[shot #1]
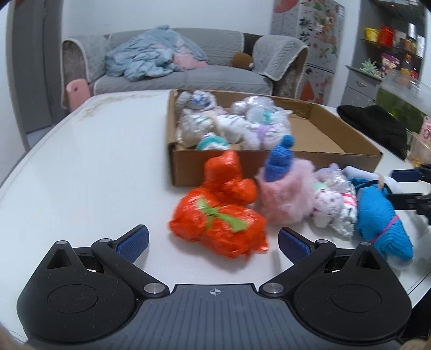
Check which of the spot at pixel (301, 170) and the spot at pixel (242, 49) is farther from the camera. The spot at pixel (242, 49)
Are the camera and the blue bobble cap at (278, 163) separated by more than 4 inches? Yes
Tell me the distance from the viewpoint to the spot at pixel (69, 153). 9.8 inches
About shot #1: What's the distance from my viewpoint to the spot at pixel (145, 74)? 40.1 inches
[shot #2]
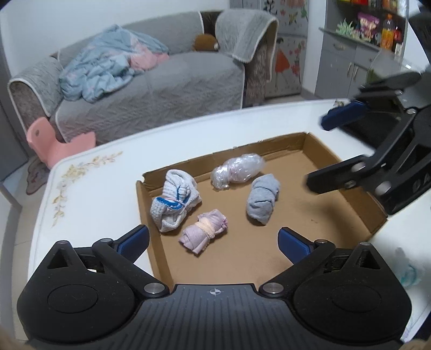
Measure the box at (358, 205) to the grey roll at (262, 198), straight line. 7.0 inches
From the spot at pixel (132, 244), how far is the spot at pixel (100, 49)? 55.2 inches
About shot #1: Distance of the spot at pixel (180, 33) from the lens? 52.5 inches
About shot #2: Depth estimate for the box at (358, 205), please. 10.9 inches
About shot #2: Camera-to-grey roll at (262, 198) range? 10.7 inches
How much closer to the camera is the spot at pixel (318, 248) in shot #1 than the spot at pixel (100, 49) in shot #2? 33.1 inches
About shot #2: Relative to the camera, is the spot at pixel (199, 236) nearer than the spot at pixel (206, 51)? Yes
